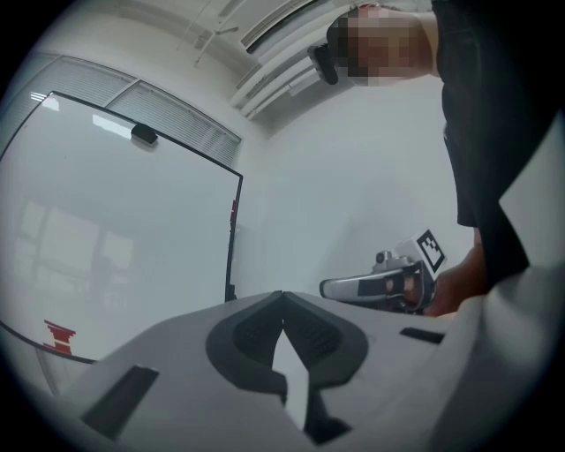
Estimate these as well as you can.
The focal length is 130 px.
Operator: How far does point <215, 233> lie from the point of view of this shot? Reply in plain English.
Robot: The distance between the lens and point <215, 233> is 54.1 cm.
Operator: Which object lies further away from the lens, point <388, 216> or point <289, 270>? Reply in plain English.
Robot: Measured from the camera, the farther of point <388, 216> and point <289, 270> is point <289, 270>.
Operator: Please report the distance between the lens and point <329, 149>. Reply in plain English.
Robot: The range from the camera to point <329, 149> is 82.8 cm.
